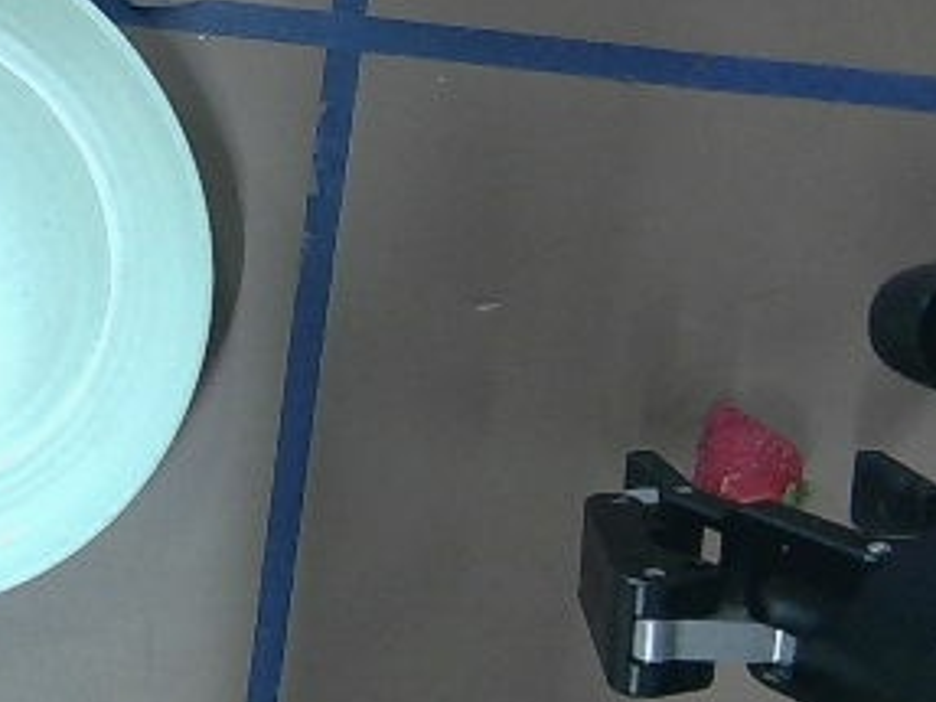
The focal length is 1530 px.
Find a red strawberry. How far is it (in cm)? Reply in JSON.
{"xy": [748, 462], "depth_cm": 43.1}
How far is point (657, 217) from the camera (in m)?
0.44
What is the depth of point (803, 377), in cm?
44.9
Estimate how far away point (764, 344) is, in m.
0.45
